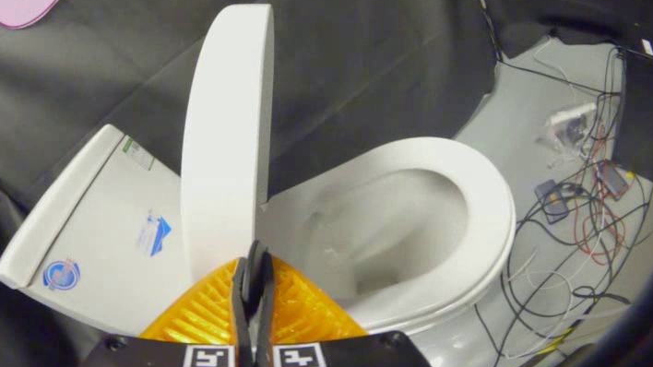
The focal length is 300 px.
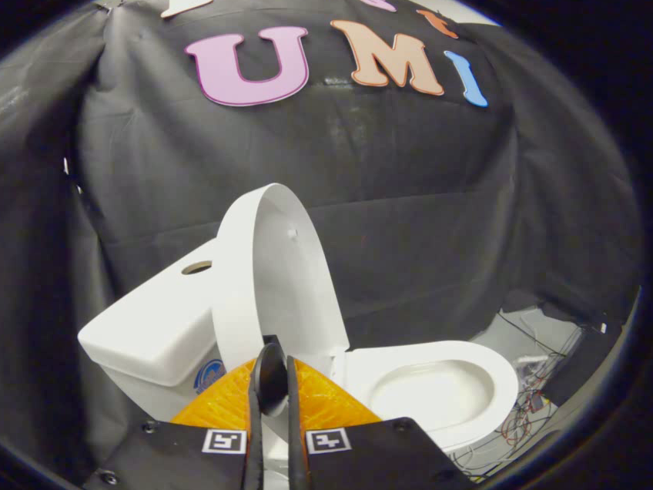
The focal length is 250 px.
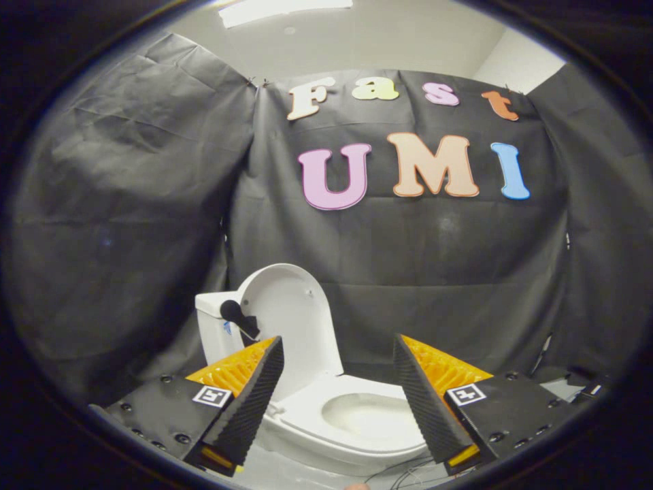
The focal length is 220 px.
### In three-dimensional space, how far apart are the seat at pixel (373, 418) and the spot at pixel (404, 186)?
Estimated: 88.4 cm.

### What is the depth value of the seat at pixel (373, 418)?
Approximately 39.7 cm.

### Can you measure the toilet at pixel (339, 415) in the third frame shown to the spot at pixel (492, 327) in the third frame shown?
Looks like 69.1 cm.

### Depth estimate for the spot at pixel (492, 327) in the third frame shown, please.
I'd estimate 64.7 cm.

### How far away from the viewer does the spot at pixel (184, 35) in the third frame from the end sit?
51.2 cm from the camera.

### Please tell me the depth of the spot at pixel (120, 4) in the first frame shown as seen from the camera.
40.9 cm, roughly.

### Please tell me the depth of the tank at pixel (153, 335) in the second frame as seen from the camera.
13.8 cm, roughly.

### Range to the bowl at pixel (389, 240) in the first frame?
51.7 cm from the camera.

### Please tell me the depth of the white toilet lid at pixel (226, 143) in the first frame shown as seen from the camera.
Around 12.2 cm.

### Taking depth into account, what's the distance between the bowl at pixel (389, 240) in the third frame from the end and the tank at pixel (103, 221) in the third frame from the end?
44.6 cm

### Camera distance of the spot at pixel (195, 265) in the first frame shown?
Depth: 13.1 cm.

